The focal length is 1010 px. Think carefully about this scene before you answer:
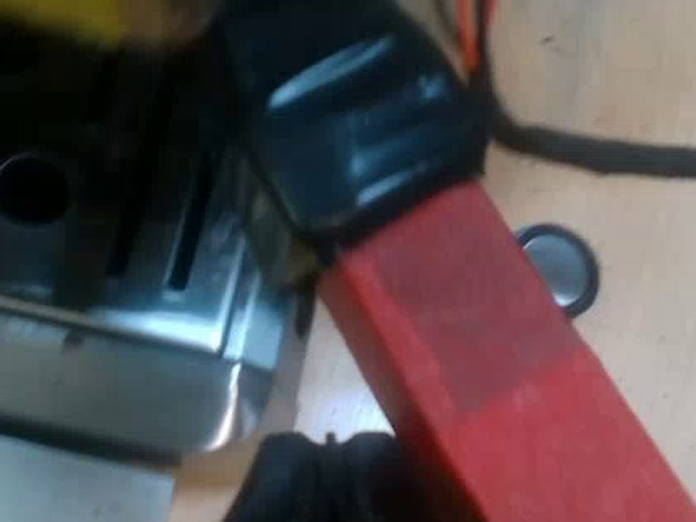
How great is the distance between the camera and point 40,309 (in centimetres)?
23.7

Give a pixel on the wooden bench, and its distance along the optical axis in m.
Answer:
(695, 187), 0.342 m

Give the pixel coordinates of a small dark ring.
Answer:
(556,266)

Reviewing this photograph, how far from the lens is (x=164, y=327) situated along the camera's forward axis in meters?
0.241

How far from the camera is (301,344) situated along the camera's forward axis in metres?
0.280

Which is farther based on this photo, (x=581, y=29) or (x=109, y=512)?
(x=581, y=29)

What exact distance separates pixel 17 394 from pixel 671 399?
0.197 meters

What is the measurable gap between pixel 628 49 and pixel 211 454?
0.682ft

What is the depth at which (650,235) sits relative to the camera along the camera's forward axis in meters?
0.334

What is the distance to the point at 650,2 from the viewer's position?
361 millimetres

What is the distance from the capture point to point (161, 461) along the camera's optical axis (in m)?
0.239

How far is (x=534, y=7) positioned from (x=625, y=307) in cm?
10.7

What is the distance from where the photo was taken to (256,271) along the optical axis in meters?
0.251

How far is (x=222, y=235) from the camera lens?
0.821 feet

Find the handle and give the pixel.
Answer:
[356, 119]

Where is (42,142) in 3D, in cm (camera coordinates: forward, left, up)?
(24.8, 7.6, 2.9)

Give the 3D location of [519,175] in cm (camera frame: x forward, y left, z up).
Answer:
(33.2, -5.6, 2.8)

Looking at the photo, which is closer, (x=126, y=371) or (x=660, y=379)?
(x=126, y=371)

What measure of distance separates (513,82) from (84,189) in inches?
6.24

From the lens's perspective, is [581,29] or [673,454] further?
[581,29]
